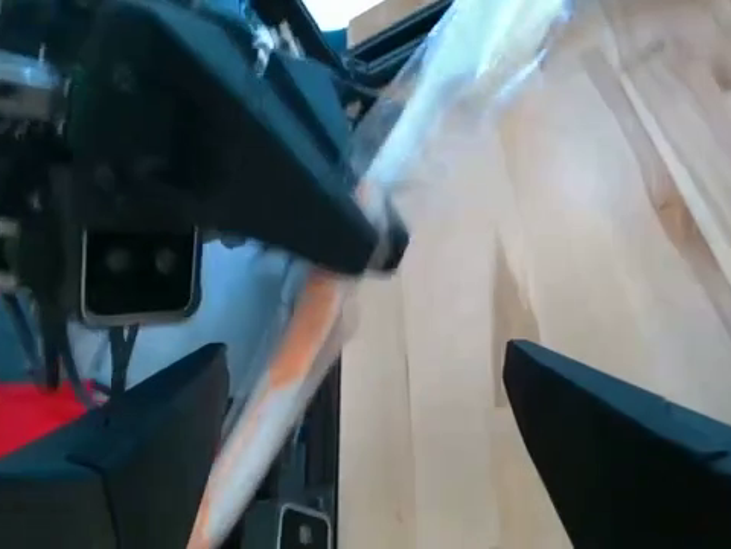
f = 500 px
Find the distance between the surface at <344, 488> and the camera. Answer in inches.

That's 11.7 inches.

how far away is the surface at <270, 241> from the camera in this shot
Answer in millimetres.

Somewhere near 110 millimetres.

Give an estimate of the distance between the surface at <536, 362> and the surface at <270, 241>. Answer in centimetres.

Just about 6.0 centimetres.

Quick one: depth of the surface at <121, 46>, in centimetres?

It's about 10.4 centimetres away.

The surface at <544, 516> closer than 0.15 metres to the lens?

No

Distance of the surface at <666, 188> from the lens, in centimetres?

About 30.2 centimetres.

